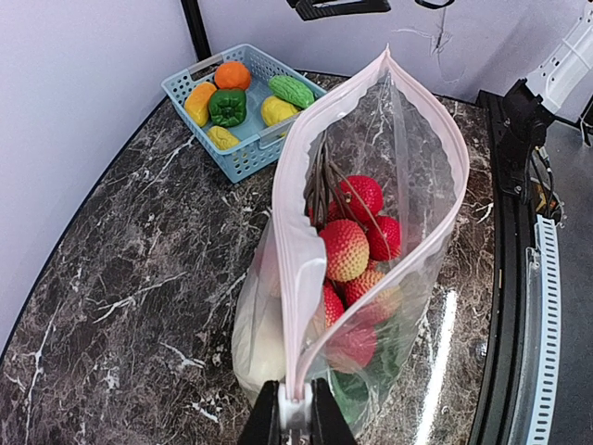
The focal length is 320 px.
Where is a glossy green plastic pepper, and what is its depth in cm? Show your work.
Pixel: (227, 106)
Endpoints: (208, 107), (246, 107)
Size in the image = 246 - 208 = 38 px
Real size ≈ 6.8 cm
Distance = focal length · real size / size in the image = 320 · 6.8 / 38 = 57.3 cm
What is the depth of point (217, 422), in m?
0.32
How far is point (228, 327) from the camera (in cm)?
38.5
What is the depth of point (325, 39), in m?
0.65
